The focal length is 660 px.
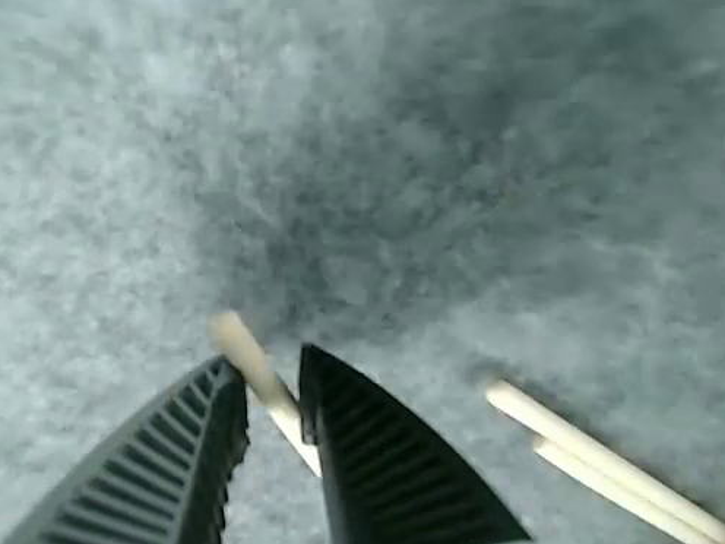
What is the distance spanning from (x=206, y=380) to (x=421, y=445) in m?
0.041

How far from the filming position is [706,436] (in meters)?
0.166

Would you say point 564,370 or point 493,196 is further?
point 564,370

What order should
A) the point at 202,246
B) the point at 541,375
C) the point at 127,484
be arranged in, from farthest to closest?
the point at 541,375 → the point at 202,246 → the point at 127,484

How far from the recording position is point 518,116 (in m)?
0.106

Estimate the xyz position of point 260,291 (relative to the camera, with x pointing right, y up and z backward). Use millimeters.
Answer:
(-19, -4, -119)

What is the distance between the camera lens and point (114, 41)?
9.0cm

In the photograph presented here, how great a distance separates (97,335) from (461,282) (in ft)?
0.225

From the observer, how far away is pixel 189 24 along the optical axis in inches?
3.54

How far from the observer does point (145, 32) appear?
9.0cm

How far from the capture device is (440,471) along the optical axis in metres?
0.094

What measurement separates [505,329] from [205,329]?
0.059 metres

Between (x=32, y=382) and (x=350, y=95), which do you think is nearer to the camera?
(x=350, y=95)

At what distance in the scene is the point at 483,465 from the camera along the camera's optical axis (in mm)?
160

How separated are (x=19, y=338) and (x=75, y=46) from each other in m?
0.057

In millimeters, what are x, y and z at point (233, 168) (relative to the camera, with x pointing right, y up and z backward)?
(-20, 16, -104)

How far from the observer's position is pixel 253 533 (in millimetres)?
162

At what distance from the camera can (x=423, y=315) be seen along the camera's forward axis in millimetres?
128

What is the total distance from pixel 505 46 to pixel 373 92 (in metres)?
0.020

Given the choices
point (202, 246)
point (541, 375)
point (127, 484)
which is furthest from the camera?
point (541, 375)

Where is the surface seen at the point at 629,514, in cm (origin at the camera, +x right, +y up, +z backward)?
(7.2, -6.5, -18.2)

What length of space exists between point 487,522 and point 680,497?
118mm
